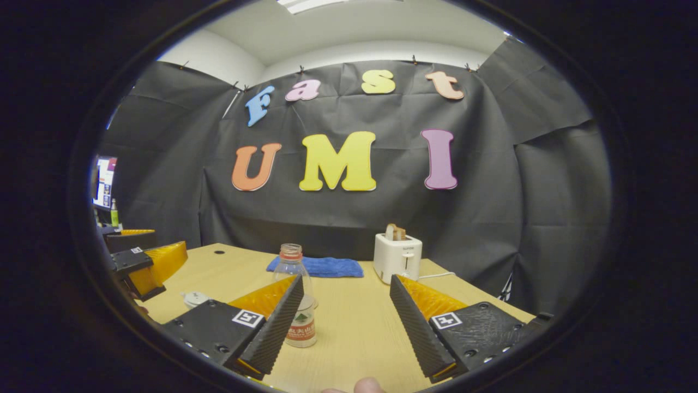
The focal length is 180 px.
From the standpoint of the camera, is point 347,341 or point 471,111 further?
point 471,111

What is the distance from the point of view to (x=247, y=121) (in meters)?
0.837

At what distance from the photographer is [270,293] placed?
0.343 feet

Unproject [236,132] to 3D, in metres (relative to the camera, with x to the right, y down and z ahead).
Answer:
(-0.677, -0.565, 0.846)

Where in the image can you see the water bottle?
[303,321]

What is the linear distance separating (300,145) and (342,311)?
801 mm

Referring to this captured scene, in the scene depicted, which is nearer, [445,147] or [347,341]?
[347,341]

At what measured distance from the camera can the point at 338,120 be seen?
77.0 centimetres

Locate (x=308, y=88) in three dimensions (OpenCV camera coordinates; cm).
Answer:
(-22.4, -83.6, 79.9)

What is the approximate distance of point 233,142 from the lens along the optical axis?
2.778 feet

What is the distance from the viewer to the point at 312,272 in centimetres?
59.5

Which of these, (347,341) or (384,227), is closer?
(347,341)

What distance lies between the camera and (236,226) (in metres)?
0.826

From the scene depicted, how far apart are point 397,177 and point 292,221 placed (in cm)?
51.6

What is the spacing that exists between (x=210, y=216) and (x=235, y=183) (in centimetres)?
30.3

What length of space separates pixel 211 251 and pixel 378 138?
1004 millimetres

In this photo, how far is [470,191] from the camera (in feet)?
2.196

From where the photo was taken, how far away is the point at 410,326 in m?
0.084
